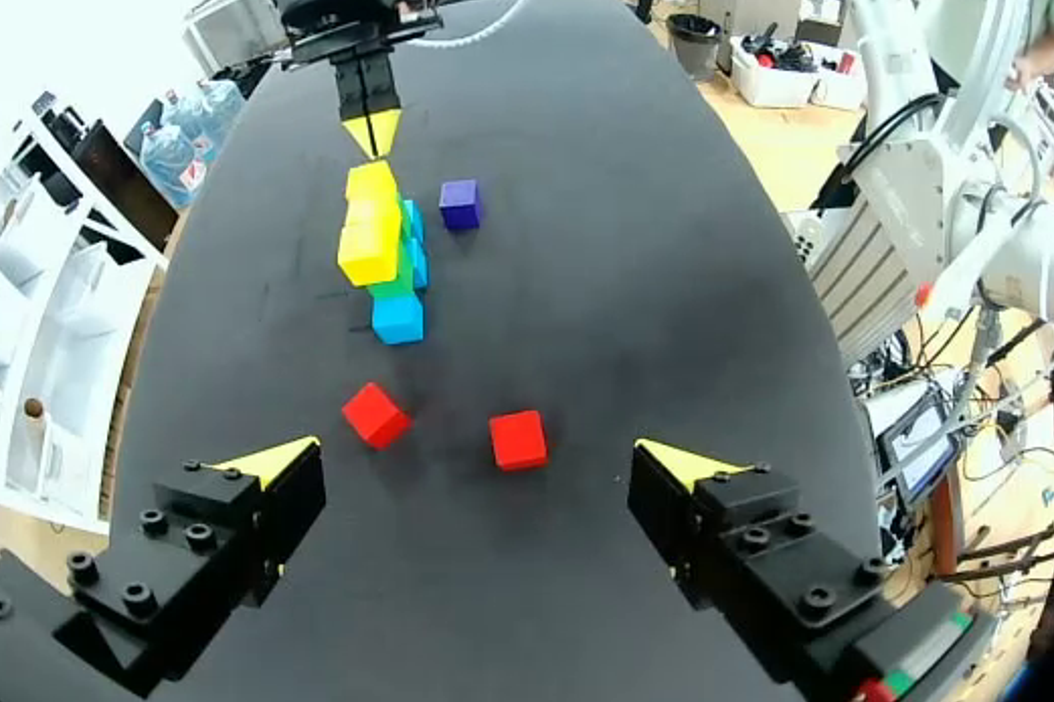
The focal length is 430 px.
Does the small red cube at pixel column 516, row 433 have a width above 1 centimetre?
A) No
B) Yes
B
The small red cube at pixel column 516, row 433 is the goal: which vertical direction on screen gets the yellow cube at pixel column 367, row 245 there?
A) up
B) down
B
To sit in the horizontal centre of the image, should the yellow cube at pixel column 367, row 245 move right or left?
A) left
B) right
B
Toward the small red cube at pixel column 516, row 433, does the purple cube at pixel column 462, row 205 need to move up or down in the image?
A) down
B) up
A
